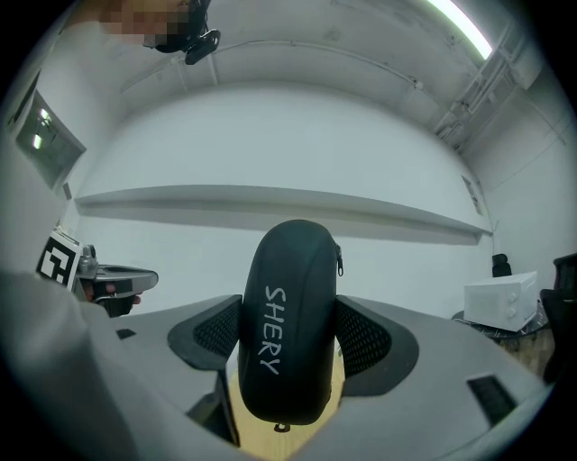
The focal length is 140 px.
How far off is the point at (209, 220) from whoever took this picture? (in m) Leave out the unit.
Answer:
0.673
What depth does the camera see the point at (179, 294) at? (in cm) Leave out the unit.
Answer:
55.0
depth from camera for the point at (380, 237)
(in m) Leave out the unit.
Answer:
0.728
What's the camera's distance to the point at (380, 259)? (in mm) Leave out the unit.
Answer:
689
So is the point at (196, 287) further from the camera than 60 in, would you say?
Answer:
No
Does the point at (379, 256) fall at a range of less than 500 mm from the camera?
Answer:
No
